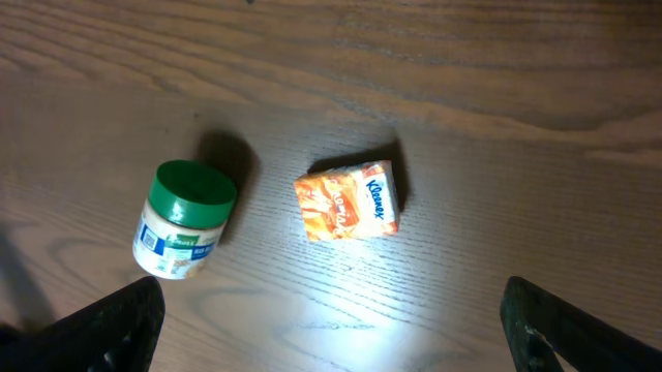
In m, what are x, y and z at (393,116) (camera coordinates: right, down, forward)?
(0.049, -0.050, 0.249)

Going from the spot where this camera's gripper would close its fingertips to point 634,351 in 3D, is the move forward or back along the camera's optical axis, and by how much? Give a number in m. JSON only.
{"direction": "back", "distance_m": 0.038}

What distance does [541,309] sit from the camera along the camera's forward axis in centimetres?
7.6

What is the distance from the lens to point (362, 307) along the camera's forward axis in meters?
0.302

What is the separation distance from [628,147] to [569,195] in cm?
4.4

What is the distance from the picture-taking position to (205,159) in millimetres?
309

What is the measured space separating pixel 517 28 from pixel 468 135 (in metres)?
0.073

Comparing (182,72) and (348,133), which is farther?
(182,72)

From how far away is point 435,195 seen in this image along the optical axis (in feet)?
0.838

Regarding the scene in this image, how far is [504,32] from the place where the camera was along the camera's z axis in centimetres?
21.4

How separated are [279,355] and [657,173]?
34.7 cm

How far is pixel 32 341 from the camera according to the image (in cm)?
6.2

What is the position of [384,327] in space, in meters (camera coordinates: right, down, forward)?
(0.051, 0.128, 0.301)

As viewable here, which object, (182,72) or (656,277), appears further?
(182,72)

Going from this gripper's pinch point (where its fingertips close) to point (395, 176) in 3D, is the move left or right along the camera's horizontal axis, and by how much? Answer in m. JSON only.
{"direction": "right", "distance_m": 0.053}

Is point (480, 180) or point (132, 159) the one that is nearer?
point (480, 180)

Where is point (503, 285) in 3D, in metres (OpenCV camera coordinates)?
(0.136, 0.079, 0.259)

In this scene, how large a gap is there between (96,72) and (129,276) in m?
0.223

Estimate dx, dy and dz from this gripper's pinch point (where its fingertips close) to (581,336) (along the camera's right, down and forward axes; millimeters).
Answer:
(49, -6, -31)

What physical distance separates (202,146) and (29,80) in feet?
0.701

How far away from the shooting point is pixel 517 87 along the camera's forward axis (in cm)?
22.0

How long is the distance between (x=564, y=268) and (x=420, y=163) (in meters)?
0.128

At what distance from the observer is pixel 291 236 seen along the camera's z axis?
0.304m

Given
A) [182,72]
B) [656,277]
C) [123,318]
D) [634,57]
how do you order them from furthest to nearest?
[182,72] → [656,277] → [634,57] → [123,318]

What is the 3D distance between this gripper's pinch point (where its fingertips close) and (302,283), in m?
0.228

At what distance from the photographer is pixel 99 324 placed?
0.073 metres

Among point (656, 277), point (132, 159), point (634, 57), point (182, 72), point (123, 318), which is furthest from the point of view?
point (132, 159)
